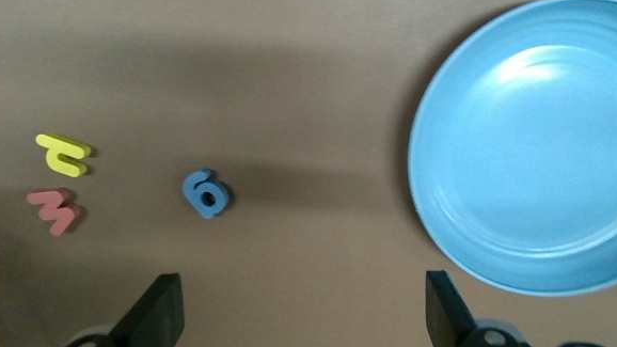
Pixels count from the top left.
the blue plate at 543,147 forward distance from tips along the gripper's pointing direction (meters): 0.116
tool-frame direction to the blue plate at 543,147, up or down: up
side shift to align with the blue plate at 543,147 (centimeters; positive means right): 15.5
